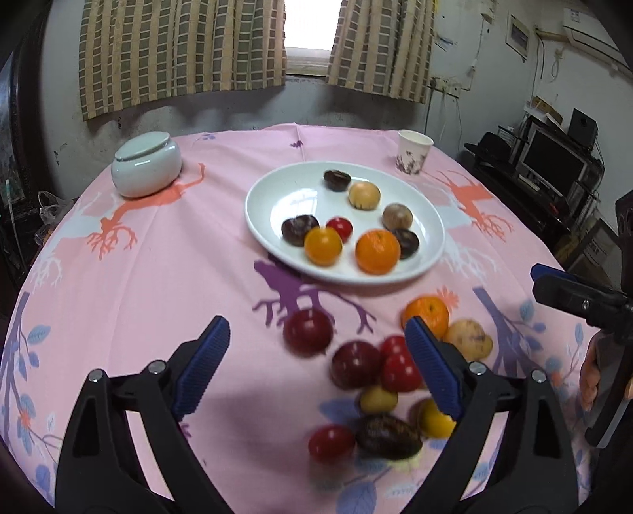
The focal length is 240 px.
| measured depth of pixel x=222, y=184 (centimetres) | 35.7 |
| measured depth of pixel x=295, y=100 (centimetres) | 88.3 |
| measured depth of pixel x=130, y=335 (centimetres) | 16.5 |
